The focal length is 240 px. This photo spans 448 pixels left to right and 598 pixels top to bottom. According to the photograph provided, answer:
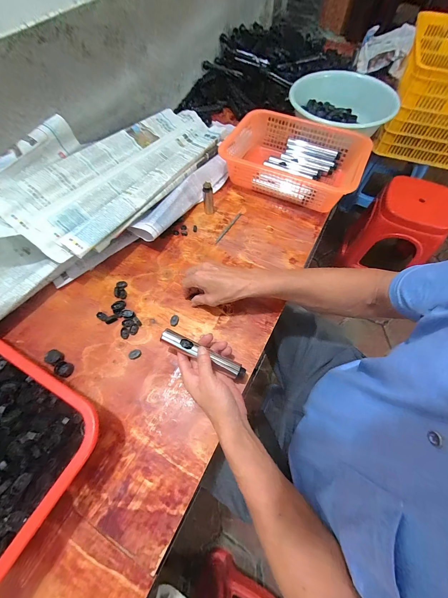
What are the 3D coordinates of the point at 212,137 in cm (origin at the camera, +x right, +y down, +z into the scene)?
(-3.1, -43.1, 64.7)

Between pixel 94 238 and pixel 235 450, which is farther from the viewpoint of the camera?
pixel 94 238

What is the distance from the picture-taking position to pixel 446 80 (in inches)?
30.21

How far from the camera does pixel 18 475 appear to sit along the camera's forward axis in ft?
0.97

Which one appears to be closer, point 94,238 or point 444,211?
point 94,238

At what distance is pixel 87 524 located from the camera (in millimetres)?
336

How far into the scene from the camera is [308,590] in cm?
26.0

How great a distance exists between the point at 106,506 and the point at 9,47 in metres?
0.76

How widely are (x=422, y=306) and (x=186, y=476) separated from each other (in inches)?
15.81

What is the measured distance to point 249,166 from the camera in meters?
0.57

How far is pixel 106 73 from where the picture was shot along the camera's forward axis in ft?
1.87

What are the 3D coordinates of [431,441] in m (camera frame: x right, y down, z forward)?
(0.163, 0.112, 0.190)

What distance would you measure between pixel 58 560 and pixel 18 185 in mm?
597

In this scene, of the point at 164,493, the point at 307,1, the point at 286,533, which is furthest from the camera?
the point at 307,1

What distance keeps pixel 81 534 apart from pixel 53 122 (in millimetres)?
726

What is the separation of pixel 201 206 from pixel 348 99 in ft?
1.96

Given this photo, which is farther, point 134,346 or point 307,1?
point 307,1

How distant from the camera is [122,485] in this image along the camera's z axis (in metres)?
0.36

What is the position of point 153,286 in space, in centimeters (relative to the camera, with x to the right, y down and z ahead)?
(-15.1, -2.7, 51.5)

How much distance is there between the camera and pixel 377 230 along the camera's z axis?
3.229ft

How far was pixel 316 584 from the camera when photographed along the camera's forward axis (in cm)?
26.1

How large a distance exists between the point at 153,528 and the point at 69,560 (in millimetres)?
110

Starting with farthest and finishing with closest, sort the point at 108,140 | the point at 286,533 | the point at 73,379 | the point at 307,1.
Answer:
the point at 307,1
the point at 108,140
the point at 73,379
the point at 286,533
